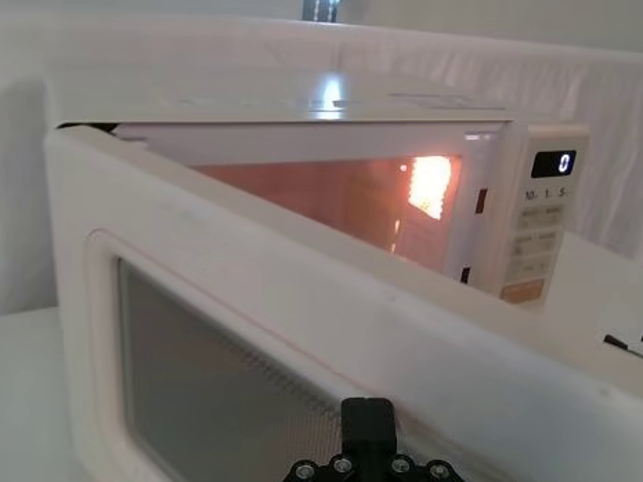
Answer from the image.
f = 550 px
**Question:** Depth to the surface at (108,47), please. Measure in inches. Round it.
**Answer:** approximately 23 inches

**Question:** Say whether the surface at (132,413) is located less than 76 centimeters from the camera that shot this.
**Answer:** yes

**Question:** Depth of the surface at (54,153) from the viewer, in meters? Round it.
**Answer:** approximately 0.29 meters

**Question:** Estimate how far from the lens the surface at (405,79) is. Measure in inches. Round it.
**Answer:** approximately 26 inches

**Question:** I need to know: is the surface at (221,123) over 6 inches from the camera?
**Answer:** yes

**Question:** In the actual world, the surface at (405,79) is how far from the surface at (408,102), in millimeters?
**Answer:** approximately 190 millimeters

